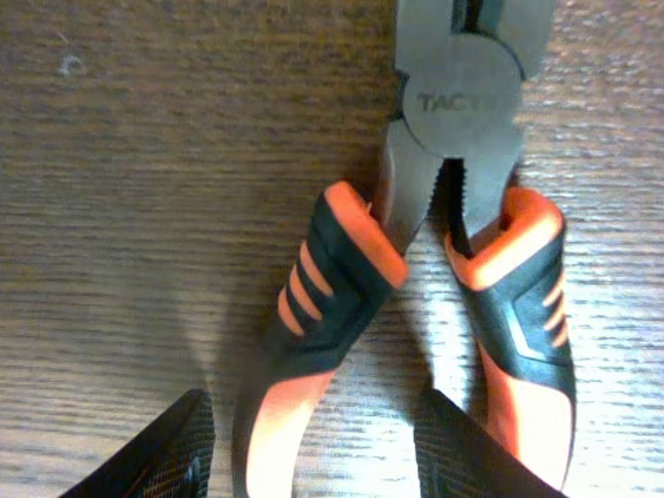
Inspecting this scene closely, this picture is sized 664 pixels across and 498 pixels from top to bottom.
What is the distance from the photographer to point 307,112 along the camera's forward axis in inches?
3.00

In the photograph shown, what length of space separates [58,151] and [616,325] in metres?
0.11

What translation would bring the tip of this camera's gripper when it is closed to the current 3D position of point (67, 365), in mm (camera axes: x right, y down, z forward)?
(-53, -9, 0)

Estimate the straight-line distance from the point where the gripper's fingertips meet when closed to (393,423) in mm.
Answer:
21

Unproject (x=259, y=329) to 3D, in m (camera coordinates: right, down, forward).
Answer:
(-0.015, 0.017, 0.092)

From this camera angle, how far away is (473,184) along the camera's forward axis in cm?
6.5

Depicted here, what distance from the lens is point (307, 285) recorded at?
6.9cm

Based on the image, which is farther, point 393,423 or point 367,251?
point 393,423

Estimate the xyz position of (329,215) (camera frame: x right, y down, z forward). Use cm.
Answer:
(0.0, -0.5, 6.6)

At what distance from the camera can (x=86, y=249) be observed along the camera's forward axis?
0.279 ft

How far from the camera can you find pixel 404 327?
9.2 cm

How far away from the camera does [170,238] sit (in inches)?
3.33

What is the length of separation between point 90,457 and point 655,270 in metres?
0.13

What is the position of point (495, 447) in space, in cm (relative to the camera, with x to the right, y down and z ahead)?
(2.5, 3.0, 6.9)

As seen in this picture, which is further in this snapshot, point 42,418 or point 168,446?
point 42,418

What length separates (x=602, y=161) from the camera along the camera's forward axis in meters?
0.08

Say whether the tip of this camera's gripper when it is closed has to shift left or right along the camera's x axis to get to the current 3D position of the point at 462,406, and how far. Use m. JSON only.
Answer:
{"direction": "right", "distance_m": 0.034}

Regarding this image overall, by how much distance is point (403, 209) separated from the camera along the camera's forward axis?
66 mm

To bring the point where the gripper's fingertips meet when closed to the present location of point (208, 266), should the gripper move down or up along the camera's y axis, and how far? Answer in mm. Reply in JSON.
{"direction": "up", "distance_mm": 31}

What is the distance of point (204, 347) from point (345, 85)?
0.06 metres

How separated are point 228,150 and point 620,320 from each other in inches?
3.28

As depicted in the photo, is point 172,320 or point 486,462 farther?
point 172,320

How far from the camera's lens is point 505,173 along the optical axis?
6.4 centimetres

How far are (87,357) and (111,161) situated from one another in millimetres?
44

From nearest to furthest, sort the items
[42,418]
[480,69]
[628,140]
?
[480,69] → [628,140] → [42,418]

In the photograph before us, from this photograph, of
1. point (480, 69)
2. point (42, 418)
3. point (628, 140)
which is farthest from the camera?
point (42, 418)
